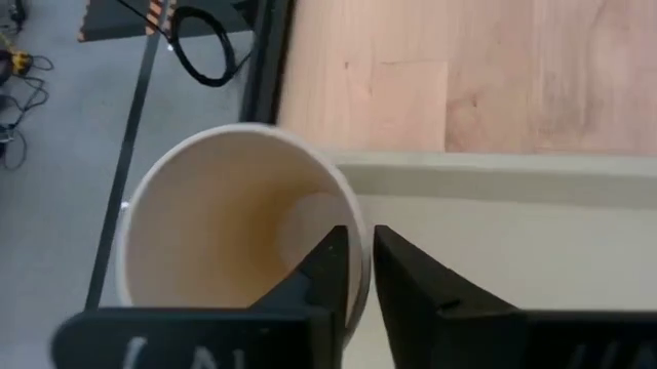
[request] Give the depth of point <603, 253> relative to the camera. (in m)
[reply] 0.158 metres
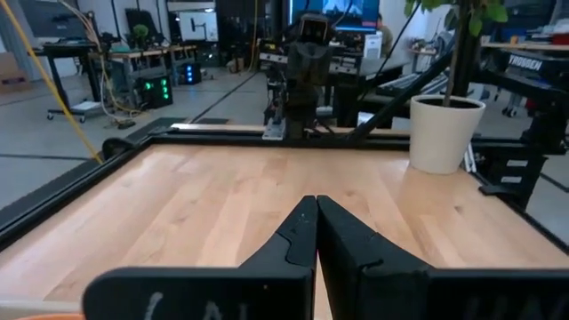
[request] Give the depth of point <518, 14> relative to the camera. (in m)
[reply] 4.204 metres
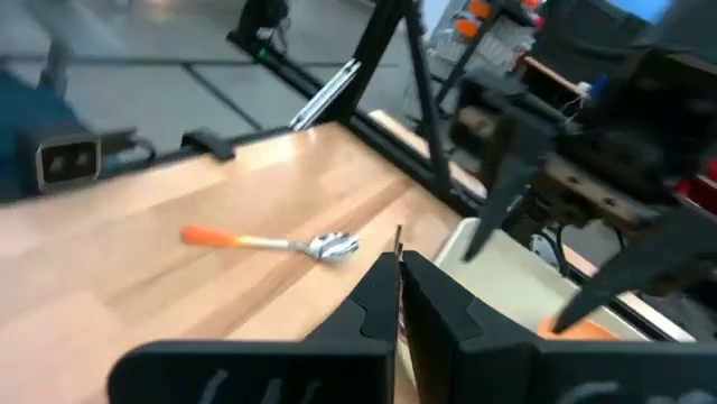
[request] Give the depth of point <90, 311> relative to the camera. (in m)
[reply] 0.235 metres
